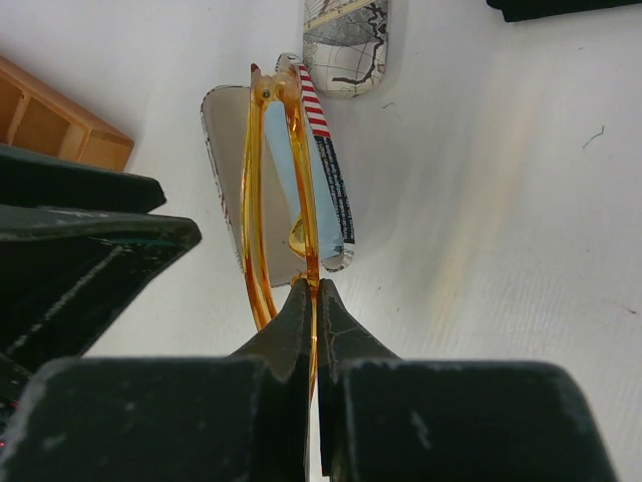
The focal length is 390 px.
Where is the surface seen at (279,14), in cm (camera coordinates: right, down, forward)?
(-3.4, -18.8, 32.1)

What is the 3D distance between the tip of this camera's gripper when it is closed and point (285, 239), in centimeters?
15.9

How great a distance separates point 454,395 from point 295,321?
0.228 feet

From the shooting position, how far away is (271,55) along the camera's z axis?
324mm

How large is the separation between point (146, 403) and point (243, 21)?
0.366m

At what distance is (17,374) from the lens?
4.88 inches

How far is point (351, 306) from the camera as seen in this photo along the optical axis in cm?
30.1

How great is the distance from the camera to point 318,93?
30.8 cm

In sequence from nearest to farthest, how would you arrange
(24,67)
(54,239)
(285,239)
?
(54,239), (285,239), (24,67)

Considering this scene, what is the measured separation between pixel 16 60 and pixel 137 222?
44.2 centimetres

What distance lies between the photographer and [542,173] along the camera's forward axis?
0.256 metres

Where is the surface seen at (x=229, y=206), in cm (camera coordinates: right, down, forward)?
(-6.6, -2.6, 28.2)

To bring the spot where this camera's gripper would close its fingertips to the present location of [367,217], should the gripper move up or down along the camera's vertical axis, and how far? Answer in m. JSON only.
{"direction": "up", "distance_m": 0.036}

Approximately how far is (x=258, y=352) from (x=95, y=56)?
0.433 m

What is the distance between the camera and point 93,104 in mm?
393

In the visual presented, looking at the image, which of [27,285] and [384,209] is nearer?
[27,285]

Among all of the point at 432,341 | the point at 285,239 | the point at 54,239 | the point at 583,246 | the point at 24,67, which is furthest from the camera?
the point at 24,67

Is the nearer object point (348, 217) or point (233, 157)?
point (348, 217)

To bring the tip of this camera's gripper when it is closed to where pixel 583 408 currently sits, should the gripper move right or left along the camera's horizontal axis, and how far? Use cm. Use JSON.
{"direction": "right", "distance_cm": 2.4}

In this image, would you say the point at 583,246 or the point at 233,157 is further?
the point at 233,157

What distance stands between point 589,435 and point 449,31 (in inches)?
11.91

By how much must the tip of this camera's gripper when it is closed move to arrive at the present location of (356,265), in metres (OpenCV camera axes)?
(0.029, 0.001, 0.150)

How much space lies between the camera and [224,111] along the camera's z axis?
298mm

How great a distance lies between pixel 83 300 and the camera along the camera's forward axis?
141mm

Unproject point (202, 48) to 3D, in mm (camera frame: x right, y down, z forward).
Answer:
(-106, -173, 347)

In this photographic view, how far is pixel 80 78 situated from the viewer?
0.399m

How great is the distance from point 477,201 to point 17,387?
263mm
